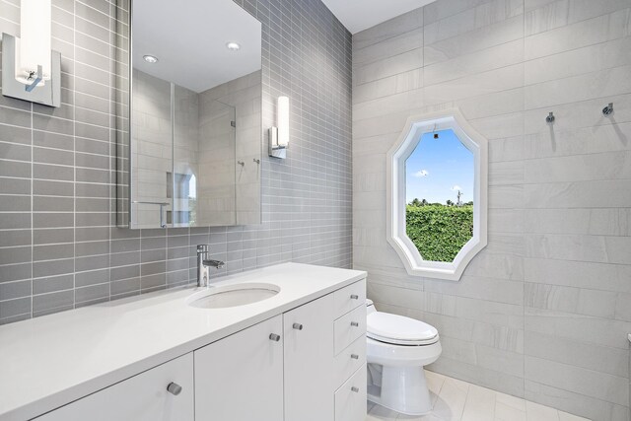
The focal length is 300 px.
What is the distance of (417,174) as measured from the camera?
250 centimetres

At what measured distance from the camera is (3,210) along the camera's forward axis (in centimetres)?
86

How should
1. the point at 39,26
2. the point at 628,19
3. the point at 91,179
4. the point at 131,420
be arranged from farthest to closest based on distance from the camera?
1. the point at 628,19
2. the point at 91,179
3. the point at 39,26
4. the point at 131,420

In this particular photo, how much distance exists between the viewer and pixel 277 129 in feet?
5.90

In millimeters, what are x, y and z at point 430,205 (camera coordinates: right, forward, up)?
(949, 2475, 41)

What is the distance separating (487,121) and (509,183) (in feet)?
1.47

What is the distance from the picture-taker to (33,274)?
2.99 feet

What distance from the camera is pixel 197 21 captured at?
1.38 meters

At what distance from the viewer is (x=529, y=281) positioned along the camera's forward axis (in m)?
1.90

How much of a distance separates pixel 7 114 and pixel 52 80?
0.17 metres

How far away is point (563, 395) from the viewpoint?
1.81 meters

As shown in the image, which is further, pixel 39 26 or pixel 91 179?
pixel 91 179

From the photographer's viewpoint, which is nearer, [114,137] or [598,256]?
[114,137]

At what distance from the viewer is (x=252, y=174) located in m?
1.65

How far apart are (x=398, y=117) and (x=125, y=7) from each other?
6.14ft

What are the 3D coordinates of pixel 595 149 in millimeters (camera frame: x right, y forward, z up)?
(1602, 1717, 350)

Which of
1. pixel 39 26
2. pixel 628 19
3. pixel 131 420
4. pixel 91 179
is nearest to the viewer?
pixel 131 420

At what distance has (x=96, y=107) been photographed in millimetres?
1059

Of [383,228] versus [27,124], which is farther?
[383,228]

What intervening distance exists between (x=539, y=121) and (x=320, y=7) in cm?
171

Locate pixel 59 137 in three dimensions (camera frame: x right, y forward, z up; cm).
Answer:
(-83, 97, 24)

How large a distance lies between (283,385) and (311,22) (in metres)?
2.24

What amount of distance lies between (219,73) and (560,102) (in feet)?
6.52
